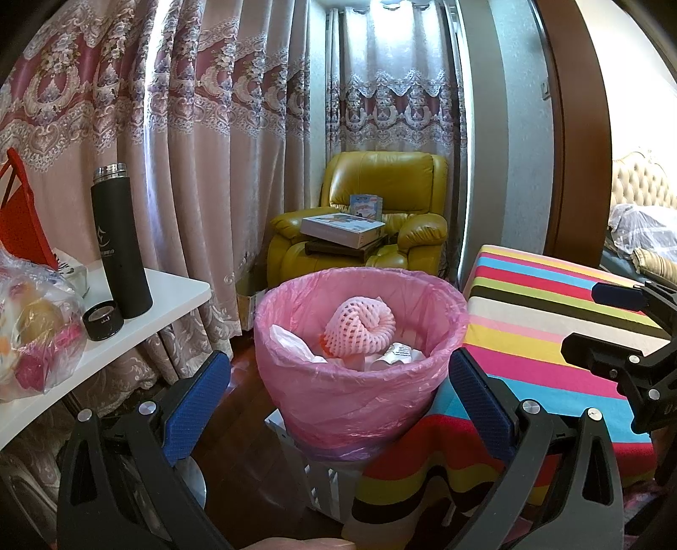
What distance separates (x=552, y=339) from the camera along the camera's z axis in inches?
10.16

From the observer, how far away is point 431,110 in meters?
1.52

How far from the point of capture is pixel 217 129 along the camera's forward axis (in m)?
0.87

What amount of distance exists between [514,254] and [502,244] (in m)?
1.11

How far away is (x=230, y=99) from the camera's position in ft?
2.82

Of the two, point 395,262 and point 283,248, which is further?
point 283,248

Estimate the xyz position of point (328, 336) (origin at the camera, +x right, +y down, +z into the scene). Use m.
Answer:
(-0.018, 0.076, 0.340)

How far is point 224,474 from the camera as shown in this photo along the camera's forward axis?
25.28 inches

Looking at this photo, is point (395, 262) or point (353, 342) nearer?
point (353, 342)

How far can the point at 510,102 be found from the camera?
3.546ft

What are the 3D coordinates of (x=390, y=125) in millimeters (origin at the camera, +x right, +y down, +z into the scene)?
(368, -1150, 1696)

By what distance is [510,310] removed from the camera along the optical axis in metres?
0.34

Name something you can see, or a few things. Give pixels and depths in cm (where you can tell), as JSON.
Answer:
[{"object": "white side table", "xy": [169, 296], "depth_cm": 35.2}, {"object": "yellow armchair", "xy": [403, 189], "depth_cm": 153.0}, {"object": "pink bag", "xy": [359, 393], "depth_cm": 18.8}, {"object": "small printed wrapper", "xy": [399, 353], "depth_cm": 26.6}, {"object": "black flask", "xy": [121, 241], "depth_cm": 25.4}, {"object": "pink foam fruit net", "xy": [359, 325]}]

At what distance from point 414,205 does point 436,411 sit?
1497mm

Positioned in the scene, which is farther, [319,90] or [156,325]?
[319,90]

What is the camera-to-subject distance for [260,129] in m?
1.17

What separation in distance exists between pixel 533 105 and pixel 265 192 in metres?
1.48

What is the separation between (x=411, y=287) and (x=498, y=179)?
1.49 metres
